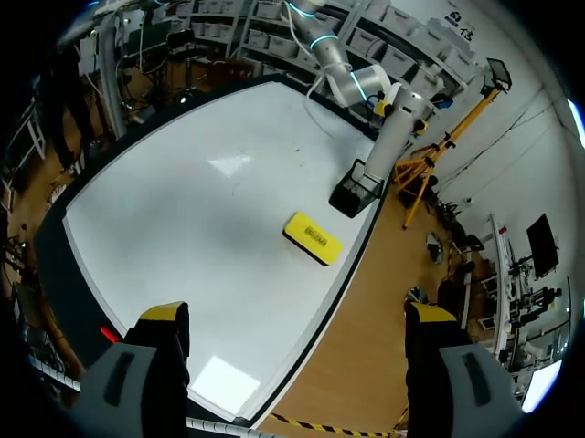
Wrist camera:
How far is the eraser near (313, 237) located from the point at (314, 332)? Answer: around 17.3 centimeters
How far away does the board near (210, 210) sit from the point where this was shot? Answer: around 33.4 centimeters
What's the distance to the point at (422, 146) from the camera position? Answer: around 186.0 centimeters
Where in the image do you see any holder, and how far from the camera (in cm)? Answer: (356, 194), 38.3 centimeters
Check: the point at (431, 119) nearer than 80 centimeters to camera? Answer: no
